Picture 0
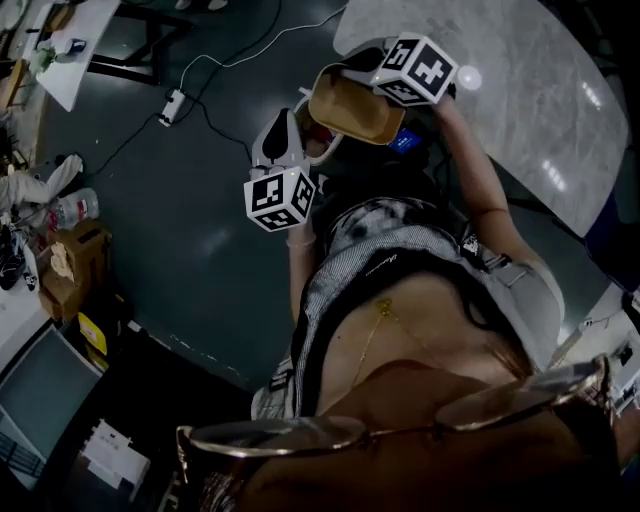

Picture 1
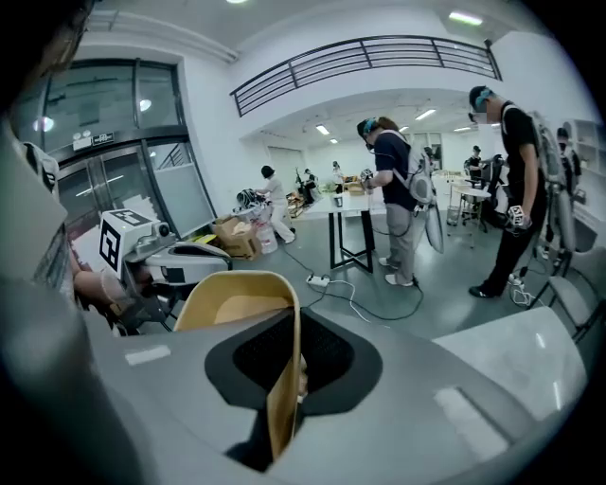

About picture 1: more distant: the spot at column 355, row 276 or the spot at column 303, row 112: The spot at column 303, row 112.
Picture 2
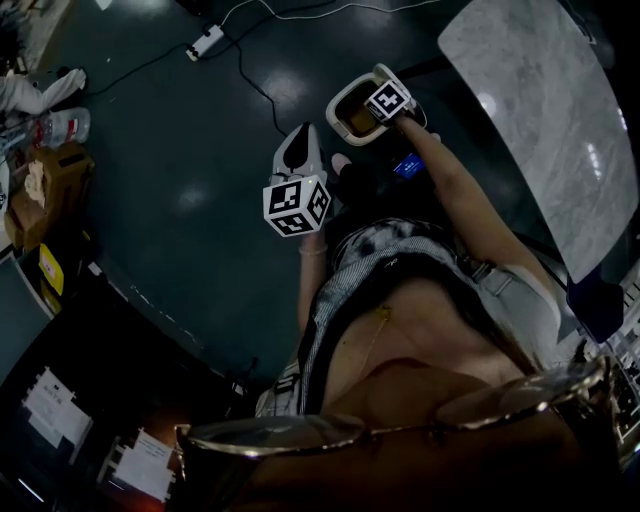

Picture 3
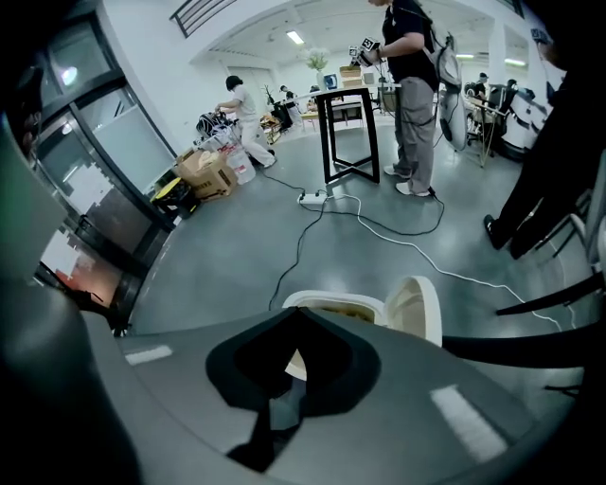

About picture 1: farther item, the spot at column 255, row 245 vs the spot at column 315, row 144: The spot at column 315, row 144.
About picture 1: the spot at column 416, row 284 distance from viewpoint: 1.03 m.
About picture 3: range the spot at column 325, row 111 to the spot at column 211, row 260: 1.47 m.
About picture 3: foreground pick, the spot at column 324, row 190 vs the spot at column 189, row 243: The spot at column 324, row 190.
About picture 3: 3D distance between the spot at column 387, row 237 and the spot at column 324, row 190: 0.64 m.
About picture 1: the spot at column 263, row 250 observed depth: 2.39 m.
